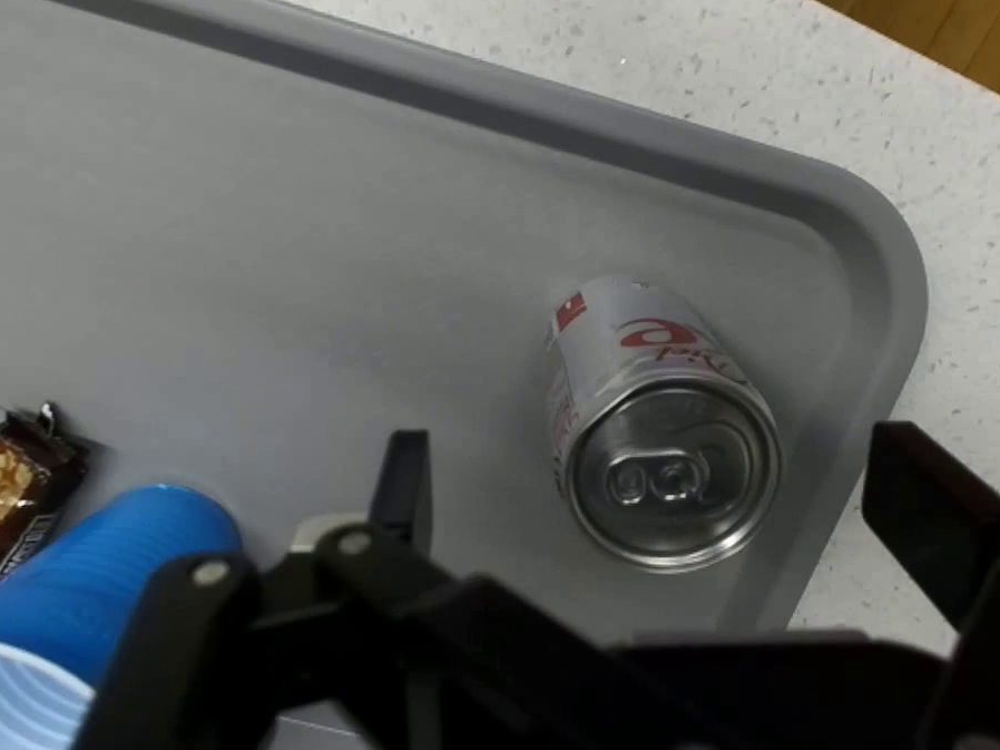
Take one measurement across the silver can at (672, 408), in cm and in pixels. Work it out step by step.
Physical size ≈ 5.3 cm
Endpoints: (562, 494), (733, 361)
Apparent size = √((733 − 562)² + (494 − 361)²) = 217 px
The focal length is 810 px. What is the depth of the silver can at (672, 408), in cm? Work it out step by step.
Depth = focal length × physical size ÷ apparent size = 810 × 5.3 ÷ 217 = 19.8 cm
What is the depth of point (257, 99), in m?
0.272
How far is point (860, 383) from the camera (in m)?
0.291
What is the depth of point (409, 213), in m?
0.284
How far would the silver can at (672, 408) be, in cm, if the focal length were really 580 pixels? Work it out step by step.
Depth = focal length × physical size ÷ apparent size = 580 × 5.3 ÷ 217 = 14.2 cm
